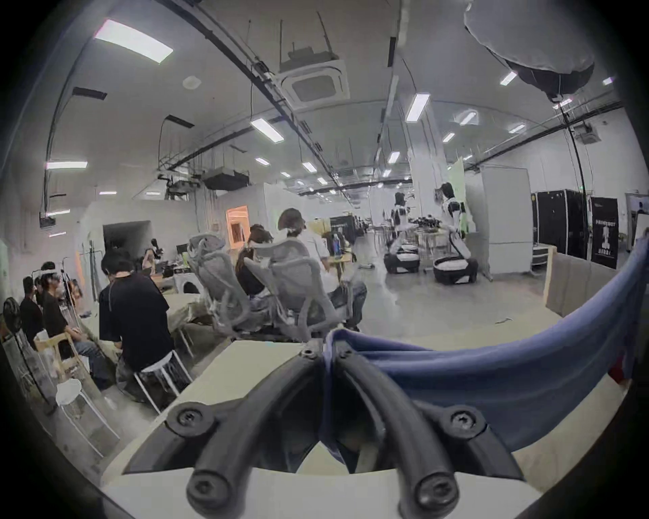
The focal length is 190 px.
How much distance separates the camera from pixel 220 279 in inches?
46.96

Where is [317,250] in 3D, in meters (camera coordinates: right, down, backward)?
(-0.052, -0.068, -1.421)

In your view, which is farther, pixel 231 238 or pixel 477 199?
pixel 231 238

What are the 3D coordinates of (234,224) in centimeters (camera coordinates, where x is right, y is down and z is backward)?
(-331.9, -132.4, -652.3)

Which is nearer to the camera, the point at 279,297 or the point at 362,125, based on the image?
the point at 279,297

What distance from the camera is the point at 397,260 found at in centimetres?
341.2

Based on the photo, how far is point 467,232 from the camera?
2749 mm

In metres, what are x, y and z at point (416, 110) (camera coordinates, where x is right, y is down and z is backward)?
(1.944, -3.168, -2.947)

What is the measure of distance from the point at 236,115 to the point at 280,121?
6.174 feet

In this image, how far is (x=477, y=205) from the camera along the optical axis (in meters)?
2.475

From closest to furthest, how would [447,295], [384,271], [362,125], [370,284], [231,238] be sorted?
[447,295] → [370,284] → [384,271] → [362,125] → [231,238]

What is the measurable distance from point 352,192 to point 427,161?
323.3 cm

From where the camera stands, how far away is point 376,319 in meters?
2.010

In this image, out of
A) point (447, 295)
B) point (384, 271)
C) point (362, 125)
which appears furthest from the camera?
point (362, 125)

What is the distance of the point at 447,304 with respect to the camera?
1.967m

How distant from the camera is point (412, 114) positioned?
316.5 cm

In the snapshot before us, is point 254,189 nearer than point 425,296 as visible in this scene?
No

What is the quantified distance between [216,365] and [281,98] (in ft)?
13.546

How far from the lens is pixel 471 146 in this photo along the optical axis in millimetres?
4962

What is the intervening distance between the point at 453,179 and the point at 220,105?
19.651ft

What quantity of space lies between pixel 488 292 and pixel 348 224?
5.749 meters

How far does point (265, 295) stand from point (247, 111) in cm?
506.6

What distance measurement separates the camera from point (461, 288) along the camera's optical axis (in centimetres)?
228.7
